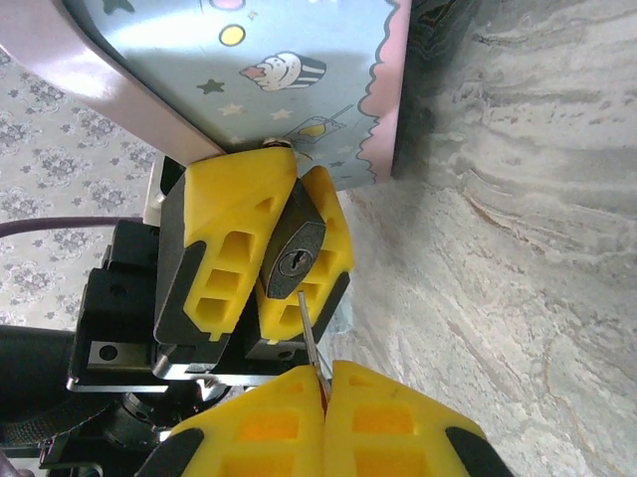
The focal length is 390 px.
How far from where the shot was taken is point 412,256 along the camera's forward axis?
0.201 metres

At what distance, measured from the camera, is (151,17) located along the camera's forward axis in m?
0.074

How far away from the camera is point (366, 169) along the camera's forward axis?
173mm

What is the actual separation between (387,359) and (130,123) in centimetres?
21.9

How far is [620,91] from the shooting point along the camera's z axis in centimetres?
8.3

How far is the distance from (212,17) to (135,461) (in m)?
0.241

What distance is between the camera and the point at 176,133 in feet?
0.362

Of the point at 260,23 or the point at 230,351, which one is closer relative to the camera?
the point at 260,23

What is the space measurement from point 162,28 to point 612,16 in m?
0.095

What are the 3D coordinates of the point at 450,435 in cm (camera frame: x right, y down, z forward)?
(2.0, 3.1, 6.1)

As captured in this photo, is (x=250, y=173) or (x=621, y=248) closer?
(x=621, y=248)

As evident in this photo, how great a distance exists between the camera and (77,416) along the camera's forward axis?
181 millimetres

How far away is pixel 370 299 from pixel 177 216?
0.598 ft

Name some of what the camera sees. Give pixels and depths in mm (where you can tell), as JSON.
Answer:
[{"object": "padlock", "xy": [296, 243], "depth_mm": 117}, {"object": "marble table", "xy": [519, 199], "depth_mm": 119}, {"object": "pale blue cartoon tin", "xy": [288, 70], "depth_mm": 95}, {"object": "key", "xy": [308, 332]}]

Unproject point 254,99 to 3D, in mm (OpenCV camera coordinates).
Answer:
(-18, -37, 104)

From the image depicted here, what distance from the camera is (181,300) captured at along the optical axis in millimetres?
121

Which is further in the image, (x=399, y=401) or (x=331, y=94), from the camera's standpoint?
(x=331, y=94)

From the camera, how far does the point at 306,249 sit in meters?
0.120
